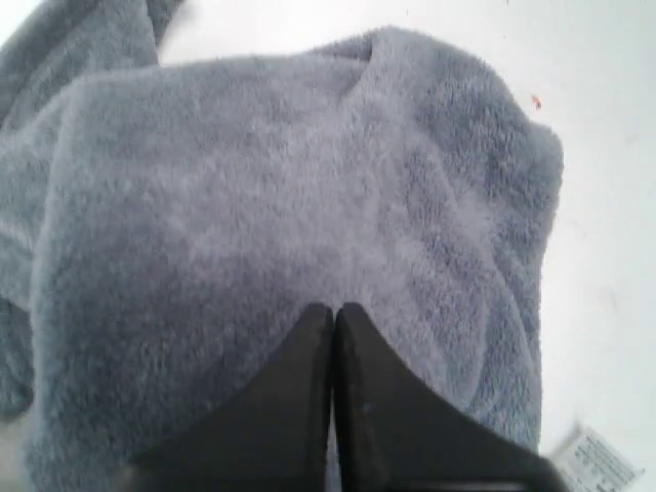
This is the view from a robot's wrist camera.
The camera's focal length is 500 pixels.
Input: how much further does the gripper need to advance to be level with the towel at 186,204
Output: 5.9cm
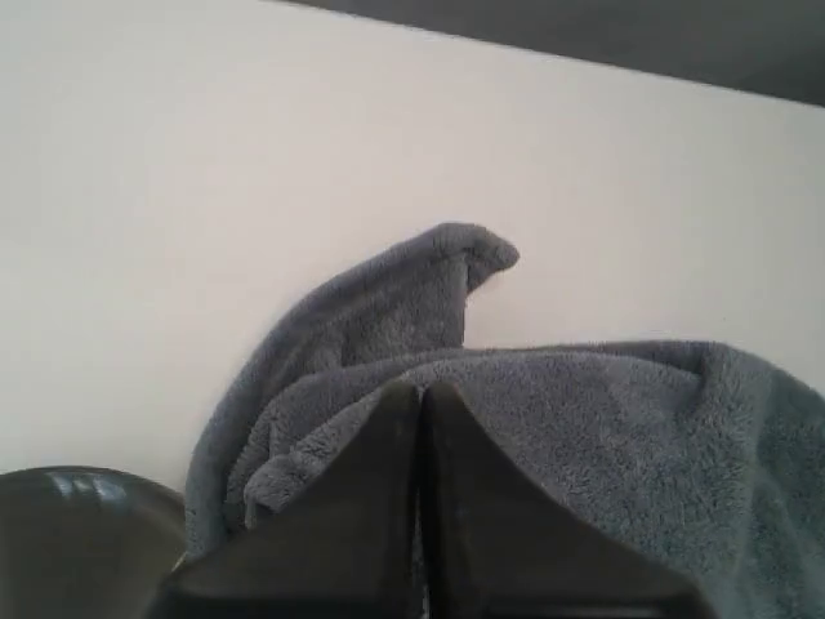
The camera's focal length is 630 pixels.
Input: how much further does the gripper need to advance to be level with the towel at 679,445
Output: 10.7cm
